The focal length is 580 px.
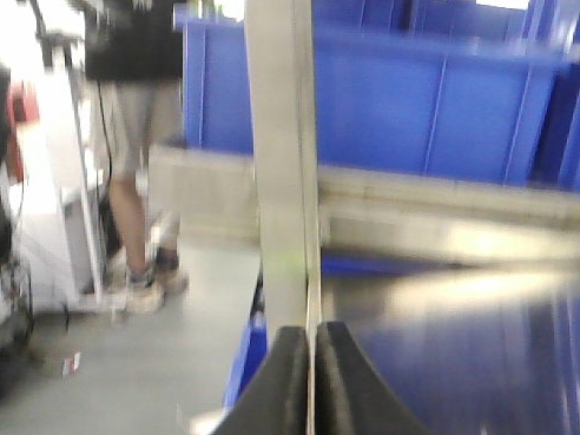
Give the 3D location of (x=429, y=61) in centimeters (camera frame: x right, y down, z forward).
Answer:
(16.4, -18.3, 67.9)

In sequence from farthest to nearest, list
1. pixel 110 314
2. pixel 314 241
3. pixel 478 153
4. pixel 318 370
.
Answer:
pixel 110 314
pixel 478 153
pixel 314 241
pixel 318 370

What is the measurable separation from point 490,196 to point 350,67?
0.736 ft

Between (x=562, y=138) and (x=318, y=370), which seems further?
(x=562, y=138)

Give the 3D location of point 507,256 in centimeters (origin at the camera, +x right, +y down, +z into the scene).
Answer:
(23.6, 4.2, 62.5)

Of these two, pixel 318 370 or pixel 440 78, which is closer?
pixel 318 370

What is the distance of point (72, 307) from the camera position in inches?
94.56

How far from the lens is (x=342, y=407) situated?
0.09 meters

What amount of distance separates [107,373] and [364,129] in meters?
1.42

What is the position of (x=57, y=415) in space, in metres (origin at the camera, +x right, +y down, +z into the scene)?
(-0.647, 0.551, 1.645)

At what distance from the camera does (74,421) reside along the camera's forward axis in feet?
5.31

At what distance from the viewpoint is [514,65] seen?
66.4 centimetres

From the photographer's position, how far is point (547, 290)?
0.56 m

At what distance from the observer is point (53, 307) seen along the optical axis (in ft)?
7.95

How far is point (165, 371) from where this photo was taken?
1814 millimetres

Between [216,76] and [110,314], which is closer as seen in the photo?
[216,76]

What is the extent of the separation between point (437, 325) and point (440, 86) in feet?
1.03

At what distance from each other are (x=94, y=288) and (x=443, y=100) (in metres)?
2.13

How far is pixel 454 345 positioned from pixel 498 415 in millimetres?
94

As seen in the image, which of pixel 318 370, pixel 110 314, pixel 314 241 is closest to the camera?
pixel 318 370

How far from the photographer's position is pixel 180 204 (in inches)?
26.59

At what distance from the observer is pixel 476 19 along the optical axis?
1002mm

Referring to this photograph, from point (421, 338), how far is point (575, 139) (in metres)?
0.37
